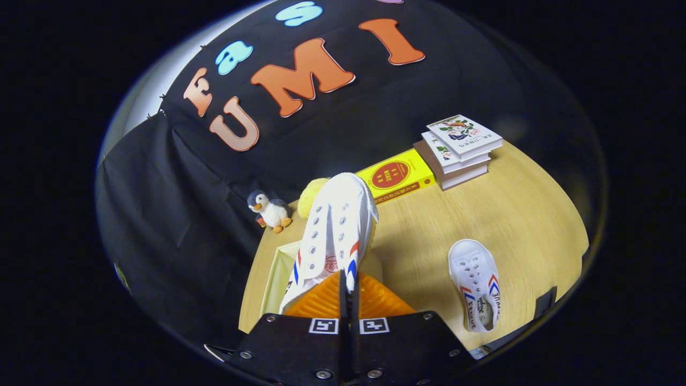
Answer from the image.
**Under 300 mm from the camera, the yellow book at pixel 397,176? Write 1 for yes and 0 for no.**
0

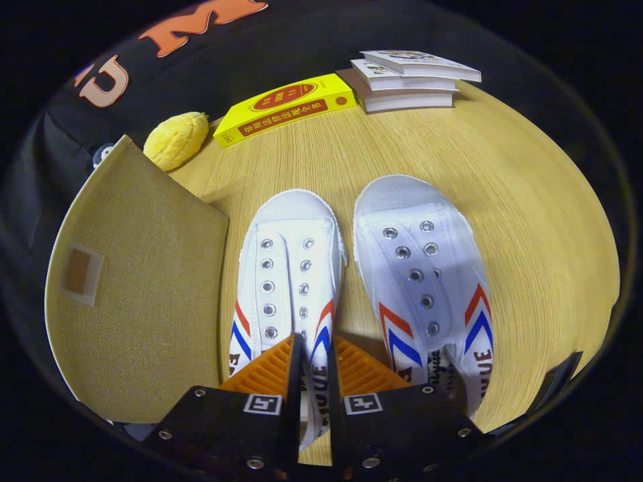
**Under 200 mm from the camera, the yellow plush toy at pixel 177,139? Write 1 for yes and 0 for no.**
0

